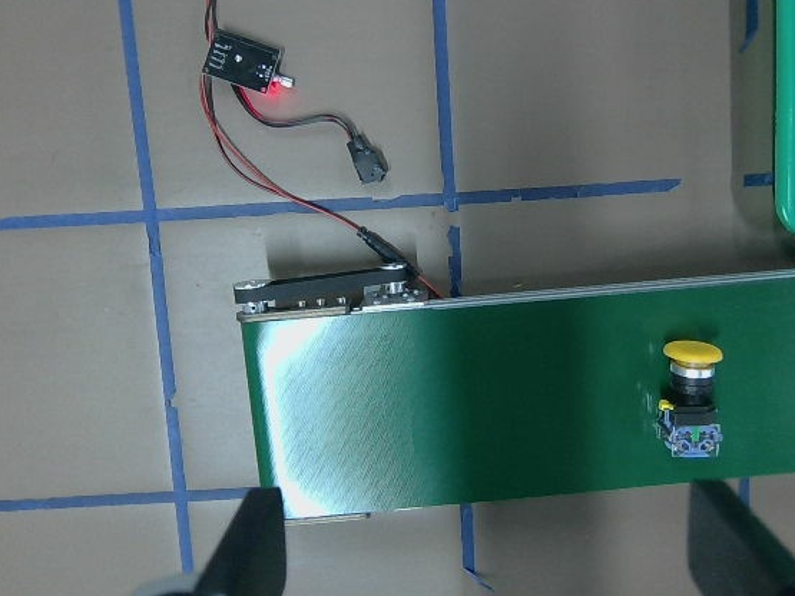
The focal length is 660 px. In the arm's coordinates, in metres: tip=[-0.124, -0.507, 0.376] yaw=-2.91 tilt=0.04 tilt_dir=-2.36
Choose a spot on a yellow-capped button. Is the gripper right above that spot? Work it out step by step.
Yellow-capped button: pixel (688, 351)
Where the gripper would land: (436, 297)
Offset right in the image ~ 0.177 m
Offset up in the image ~ -0.040 m
Image right, in the arm's axes = (cos(yaw), sin(yaw)) = (cos(-2.91), sin(-2.91)) = (-0.973, -0.230)
Image up, in the arm's axes = (-sin(yaw), cos(yaw)) = (0.230, -0.973)
Move = offset right * image right + offset up * image up = 0.177 * (-0.973, -0.230) + (-0.040) * (0.230, -0.973) = (-0.181, -0.002) m
New position = tip + move = (-0.124, -0.507) + (-0.181, -0.002) = (-0.305, -0.509) m
Length of the move = sqrt((-0.181)**2 + (-0.002)**2) = 0.181 m
Lined up (within 0.02 m)? 0.181 >= 0.02, so no
